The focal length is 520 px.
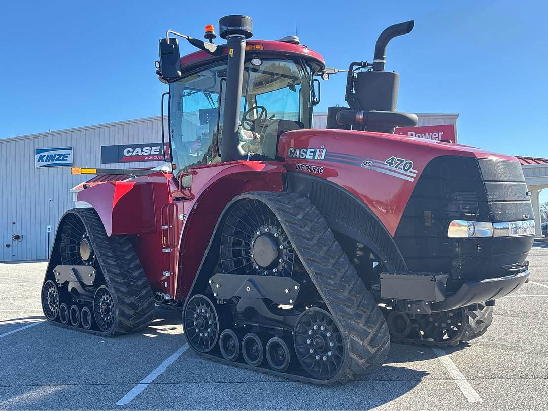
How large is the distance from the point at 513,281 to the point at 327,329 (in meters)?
1.55

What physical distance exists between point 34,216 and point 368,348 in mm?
26547

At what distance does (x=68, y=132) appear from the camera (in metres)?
26.8

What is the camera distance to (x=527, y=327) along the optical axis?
6223mm

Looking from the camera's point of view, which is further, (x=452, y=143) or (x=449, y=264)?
(x=452, y=143)

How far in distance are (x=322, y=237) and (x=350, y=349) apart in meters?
0.89

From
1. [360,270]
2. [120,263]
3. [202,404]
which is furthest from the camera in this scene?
[120,263]

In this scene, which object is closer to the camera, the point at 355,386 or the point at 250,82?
the point at 355,386

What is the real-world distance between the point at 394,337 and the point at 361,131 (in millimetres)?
2340

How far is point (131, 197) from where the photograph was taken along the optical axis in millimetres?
6414

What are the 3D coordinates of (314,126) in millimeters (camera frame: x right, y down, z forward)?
(454, -893, 5855)

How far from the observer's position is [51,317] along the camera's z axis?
7.23m

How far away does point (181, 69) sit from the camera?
19.0 ft

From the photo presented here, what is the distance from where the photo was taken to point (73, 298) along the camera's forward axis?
23.1 ft

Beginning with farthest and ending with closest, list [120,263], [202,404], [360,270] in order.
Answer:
[120,263] → [360,270] → [202,404]

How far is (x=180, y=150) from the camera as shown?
5992 mm

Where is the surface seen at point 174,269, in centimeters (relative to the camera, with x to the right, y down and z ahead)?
(-112, 73, 589)

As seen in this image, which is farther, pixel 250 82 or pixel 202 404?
pixel 250 82

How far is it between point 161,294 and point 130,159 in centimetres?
2019

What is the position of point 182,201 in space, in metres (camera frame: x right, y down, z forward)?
(-1.02, -0.04, 5.79)

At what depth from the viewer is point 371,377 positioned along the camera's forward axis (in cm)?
429

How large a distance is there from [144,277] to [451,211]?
3951mm

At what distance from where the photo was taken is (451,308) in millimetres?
3957
